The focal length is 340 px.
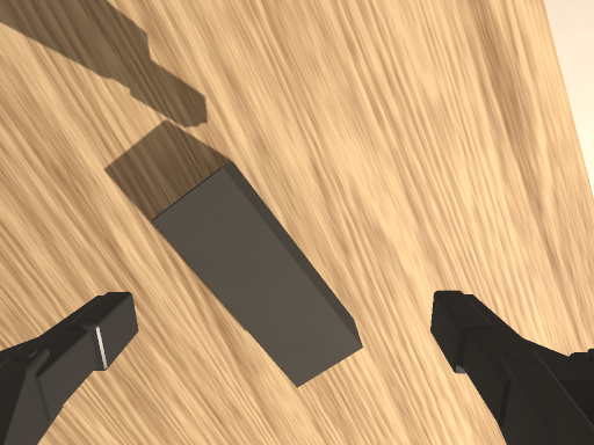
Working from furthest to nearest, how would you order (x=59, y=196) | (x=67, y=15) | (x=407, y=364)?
(x=407, y=364) > (x=59, y=196) > (x=67, y=15)

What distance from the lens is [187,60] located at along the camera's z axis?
15.9cm

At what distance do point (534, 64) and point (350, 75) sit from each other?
0.087 metres

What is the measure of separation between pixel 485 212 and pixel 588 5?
105.3 centimetres

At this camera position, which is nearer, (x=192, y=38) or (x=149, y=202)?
(x=192, y=38)

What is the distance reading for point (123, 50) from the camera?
158 mm

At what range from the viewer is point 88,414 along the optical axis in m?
0.212

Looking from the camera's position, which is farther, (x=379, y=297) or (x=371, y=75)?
(x=379, y=297)

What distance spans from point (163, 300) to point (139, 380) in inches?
2.24

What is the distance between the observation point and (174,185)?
0.175 metres

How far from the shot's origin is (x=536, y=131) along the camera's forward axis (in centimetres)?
17.0

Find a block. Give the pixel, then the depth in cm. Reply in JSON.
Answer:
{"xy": [260, 275], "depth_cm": 15.9}

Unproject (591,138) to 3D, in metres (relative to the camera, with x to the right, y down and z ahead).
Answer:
(0.803, -0.230, 0.930)

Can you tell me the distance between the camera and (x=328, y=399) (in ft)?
0.695

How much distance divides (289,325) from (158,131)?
115 millimetres

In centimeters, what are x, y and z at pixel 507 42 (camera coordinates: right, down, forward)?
(9.8, -8.4, 15.9)

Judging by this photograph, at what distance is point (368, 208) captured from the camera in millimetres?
179

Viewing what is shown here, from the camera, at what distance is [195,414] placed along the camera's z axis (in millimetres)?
213
